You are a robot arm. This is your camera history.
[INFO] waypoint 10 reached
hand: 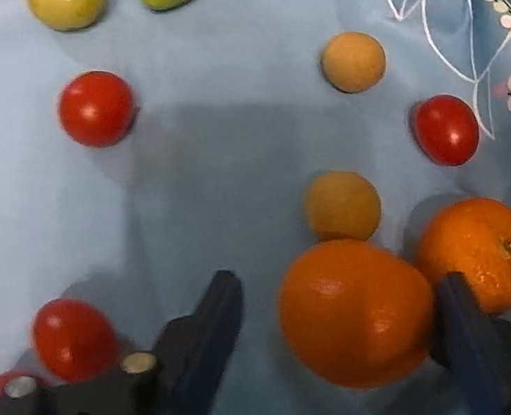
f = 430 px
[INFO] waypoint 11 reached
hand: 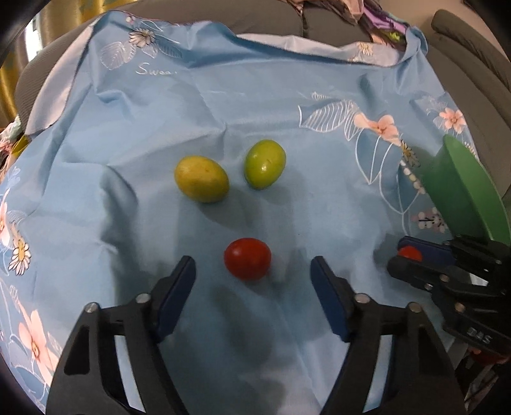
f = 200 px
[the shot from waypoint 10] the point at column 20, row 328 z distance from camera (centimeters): 13.2
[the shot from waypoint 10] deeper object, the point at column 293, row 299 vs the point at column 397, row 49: point at column 397, row 49
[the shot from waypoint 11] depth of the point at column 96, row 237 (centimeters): 9.6
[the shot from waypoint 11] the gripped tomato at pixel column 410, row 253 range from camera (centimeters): 12.3
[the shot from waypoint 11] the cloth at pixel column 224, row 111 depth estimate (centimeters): 19.0
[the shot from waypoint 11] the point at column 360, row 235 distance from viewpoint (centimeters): 15.5
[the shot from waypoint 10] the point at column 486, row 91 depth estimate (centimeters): 16.9
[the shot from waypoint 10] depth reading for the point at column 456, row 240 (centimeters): 12.0
